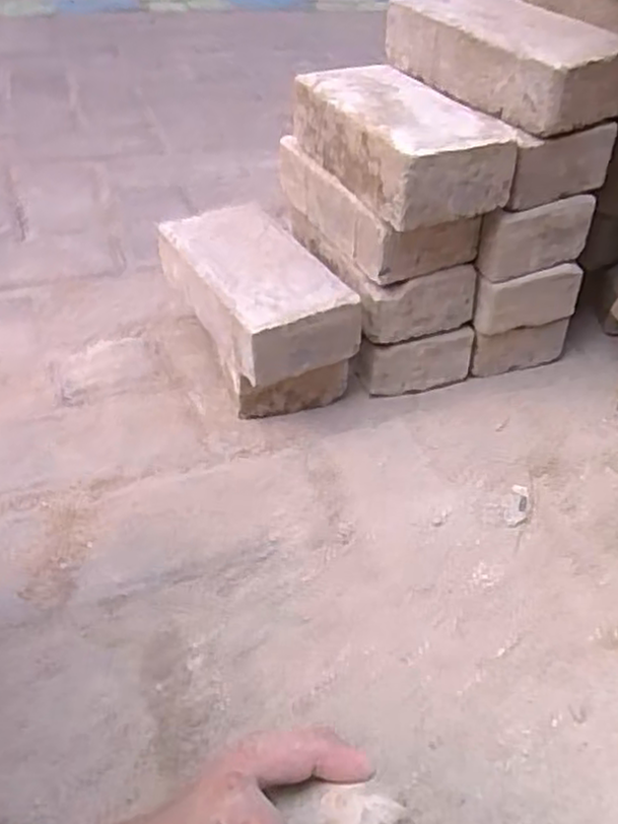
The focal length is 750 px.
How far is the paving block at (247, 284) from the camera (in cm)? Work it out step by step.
Opposite edges: (202, 213), (325, 366)
True size ≈ 18.1 cm
Apparent size = √((325 − 202)² + (366 − 213)²) = 196 px
Distance from the camera = focal length × true size ÷ apparent size = 750 × 18.1 ÷ 196 = 69.3 cm
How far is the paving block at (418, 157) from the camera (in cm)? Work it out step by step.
Opposite edges: (293, 93), (509, 198)
True size ≈ 21.0 cm
Apparent size = √((509 − 293)² + (198 − 93)²) = 240 px
Distance from the camera = focal length × true size ÷ apparent size = 750 × 21.0 ÷ 240 = 65.6 cm
